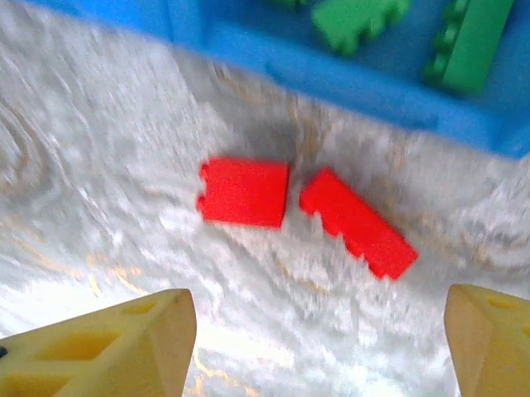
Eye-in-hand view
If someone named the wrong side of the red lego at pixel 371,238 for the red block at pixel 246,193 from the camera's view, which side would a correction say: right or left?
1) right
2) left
2

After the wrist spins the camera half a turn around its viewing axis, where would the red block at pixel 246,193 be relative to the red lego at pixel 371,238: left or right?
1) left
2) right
2

